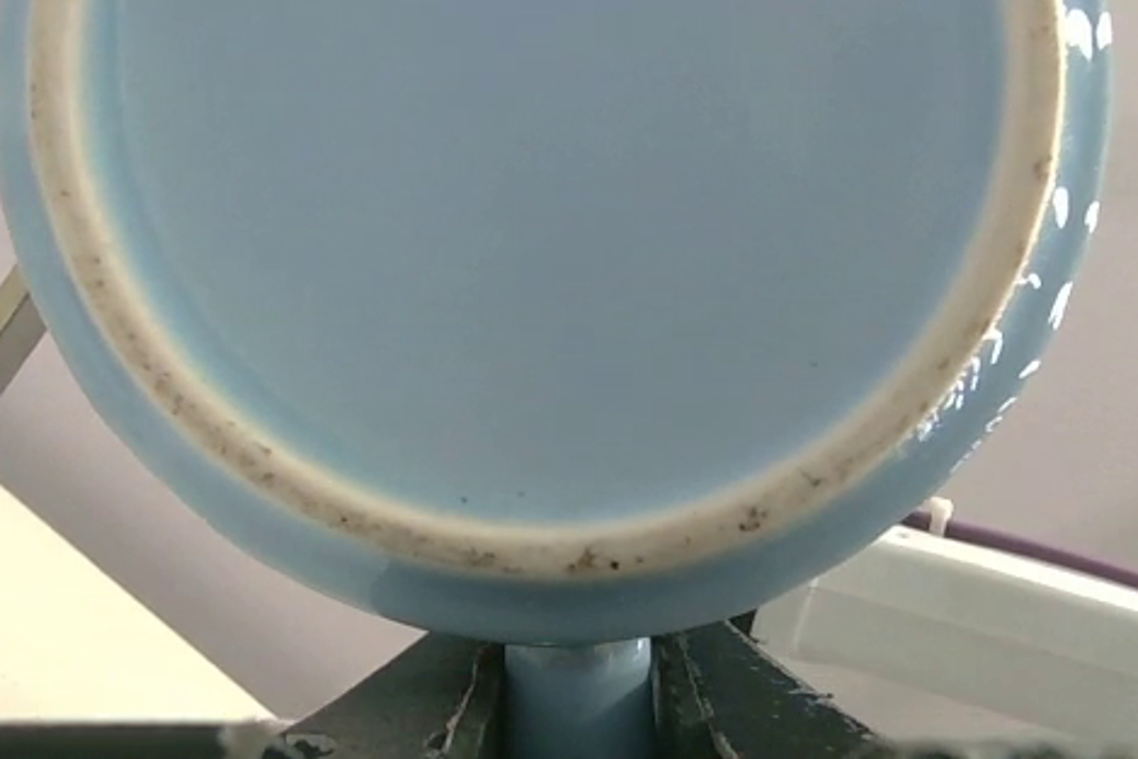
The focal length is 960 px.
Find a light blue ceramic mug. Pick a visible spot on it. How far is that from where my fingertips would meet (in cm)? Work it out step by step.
Where the fingertips would meet: pixel (596, 566), depth ≈ 14.9 cm
Light blue ceramic mug: pixel (559, 241), depth ≈ 8.3 cm
Forward = object depth − fingertip depth = 8.3 − 14.9 = -6.6 cm
Right of the fingertips ≈ -0.3 cm
Down from the fingertips ≈ -3.6 cm
Straight-line distance = √(forward² + right² + down²) = √((-6.6)² + (-0.3)² + (-3.6)²) = 7.5 cm
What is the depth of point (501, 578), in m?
0.081
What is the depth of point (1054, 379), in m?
0.610
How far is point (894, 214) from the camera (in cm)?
8.2
